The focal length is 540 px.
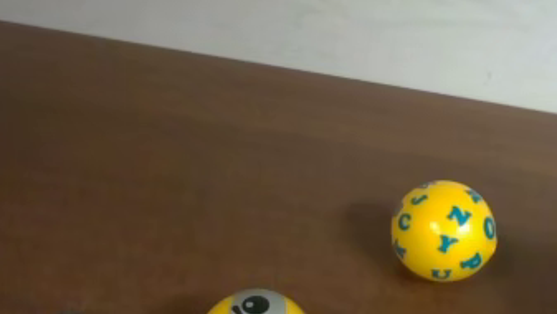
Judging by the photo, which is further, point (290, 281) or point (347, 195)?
point (347, 195)

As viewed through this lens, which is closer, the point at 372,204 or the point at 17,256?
the point at 17,256

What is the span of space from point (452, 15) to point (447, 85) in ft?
0.264

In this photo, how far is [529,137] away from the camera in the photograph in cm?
53.1

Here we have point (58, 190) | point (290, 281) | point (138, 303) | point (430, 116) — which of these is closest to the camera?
point (138, 303)

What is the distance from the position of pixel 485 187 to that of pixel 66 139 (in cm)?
34.9

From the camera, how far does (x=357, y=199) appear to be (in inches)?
16.44

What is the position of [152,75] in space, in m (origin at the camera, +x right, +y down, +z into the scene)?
(-0.127, -0.085, 0.577)

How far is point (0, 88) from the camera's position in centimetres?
52.3

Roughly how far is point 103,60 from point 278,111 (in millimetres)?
204

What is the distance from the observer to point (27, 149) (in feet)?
1.451

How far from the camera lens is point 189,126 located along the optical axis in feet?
1.617

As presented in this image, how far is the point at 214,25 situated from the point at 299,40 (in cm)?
9.7

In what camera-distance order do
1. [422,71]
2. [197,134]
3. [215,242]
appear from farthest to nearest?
[422,71]
[197,134]
[215,242]

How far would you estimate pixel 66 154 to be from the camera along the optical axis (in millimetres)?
440

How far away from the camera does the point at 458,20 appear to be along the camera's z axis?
0.560 metres

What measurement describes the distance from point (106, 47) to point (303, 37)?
220 millimetres

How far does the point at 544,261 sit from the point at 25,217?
0.358 meters

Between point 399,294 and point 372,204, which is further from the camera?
point 372,204

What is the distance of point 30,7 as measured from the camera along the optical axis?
0.645 metres

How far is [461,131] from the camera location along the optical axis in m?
0.528

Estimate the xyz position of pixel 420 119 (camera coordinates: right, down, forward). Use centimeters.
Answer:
(14.8, -3.9, 54.2)

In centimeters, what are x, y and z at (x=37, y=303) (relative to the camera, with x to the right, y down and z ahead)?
(-13.0, 8.0, 31.4)
